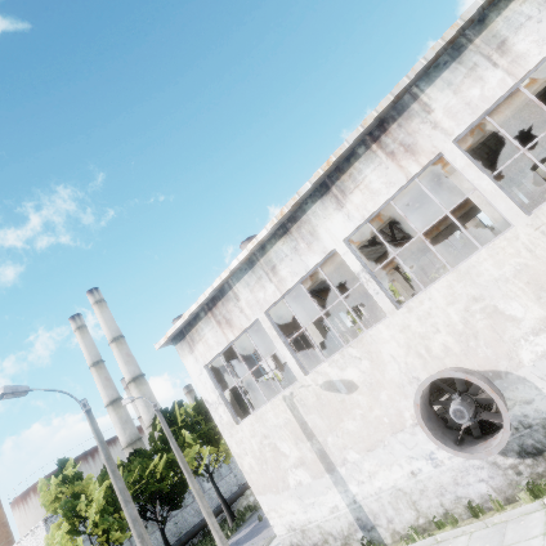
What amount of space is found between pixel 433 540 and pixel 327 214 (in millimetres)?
9471

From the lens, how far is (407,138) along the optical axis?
1153cm

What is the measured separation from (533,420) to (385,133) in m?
8.29

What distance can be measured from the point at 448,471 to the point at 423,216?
19.5 metres

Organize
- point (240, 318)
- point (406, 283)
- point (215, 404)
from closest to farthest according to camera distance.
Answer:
point (240, 318) < point (215, 404) < point (406, 283)

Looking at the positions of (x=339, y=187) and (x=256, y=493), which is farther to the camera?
(x=256, y=493)

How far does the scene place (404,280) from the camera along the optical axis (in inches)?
1088

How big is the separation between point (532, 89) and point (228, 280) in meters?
11.5

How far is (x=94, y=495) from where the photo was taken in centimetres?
2774

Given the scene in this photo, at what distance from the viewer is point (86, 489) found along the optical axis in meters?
27.0

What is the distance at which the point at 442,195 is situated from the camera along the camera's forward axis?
26229 mm

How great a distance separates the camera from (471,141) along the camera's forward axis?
1324 cm

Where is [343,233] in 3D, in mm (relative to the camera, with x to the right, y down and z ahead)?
(2169, -1289, 12995)

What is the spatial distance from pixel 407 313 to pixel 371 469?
515 centimetres

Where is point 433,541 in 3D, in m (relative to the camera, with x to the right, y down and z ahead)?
(4.27, 7.14, 12.00)

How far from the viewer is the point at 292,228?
14.0m

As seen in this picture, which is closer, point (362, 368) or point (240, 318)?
point (362, 368)

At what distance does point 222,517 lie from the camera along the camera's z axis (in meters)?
39.4

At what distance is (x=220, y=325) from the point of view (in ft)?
53.9

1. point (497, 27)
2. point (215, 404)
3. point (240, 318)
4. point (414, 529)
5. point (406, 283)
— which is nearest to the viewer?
point (497, 27)

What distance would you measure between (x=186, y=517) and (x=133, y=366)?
23.0m

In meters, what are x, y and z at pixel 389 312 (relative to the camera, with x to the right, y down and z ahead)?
(3.40, 1.09, 12.51)

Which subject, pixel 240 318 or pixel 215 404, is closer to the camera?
pixel 240 318
